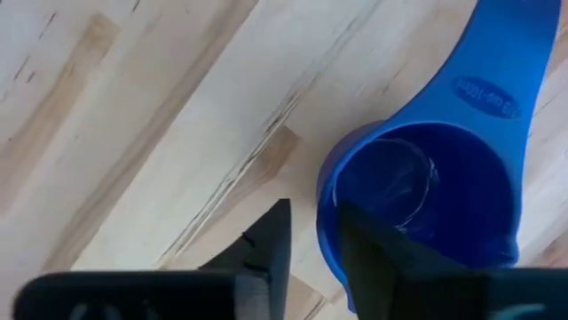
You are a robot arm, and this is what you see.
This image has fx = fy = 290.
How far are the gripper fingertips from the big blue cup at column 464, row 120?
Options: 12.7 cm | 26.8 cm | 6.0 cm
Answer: 6.0 cm
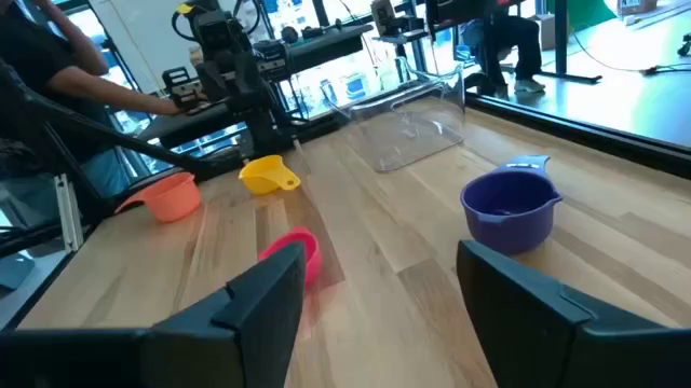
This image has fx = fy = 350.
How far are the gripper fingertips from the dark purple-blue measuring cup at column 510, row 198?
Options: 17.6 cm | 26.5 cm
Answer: 26.5 cm
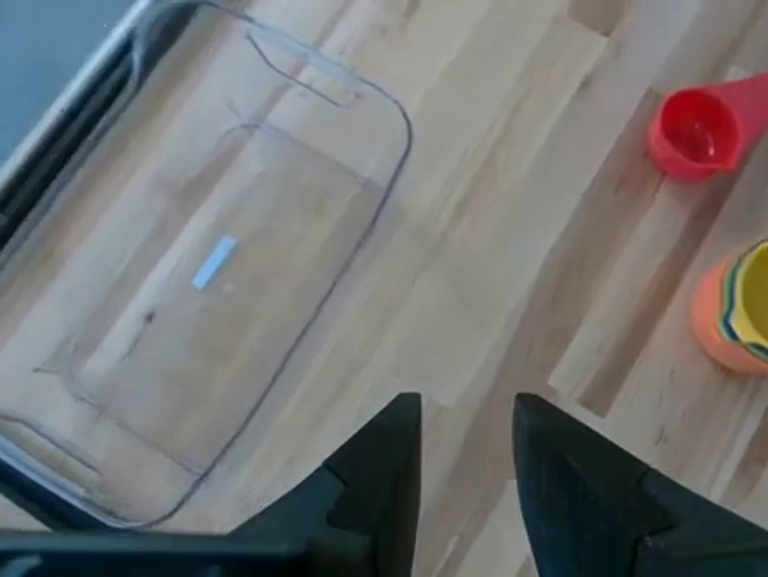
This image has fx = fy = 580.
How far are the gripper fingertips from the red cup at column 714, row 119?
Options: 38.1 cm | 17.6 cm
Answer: 38.1 cm
